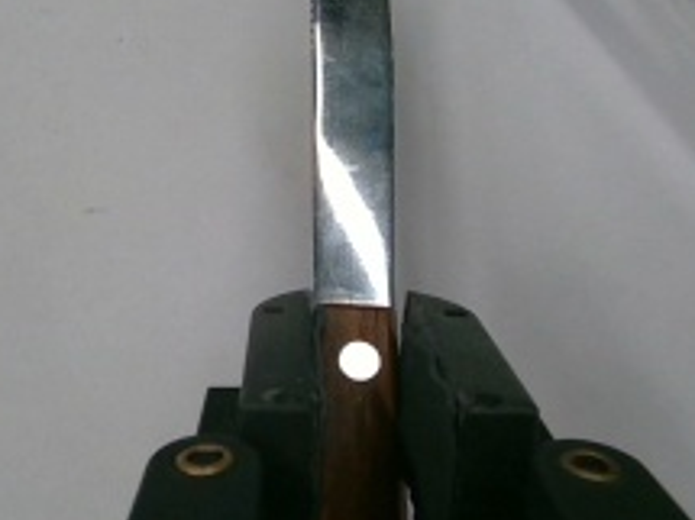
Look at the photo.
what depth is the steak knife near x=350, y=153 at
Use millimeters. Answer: 100 millimeters
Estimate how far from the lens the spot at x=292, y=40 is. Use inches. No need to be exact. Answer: 7 inches
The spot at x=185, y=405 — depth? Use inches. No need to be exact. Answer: 5 inches
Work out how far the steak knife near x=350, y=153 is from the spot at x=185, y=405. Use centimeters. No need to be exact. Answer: 6 centimeters
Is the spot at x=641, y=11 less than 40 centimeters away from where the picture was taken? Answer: Yes
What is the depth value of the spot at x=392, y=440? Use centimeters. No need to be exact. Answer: 9 centimeters
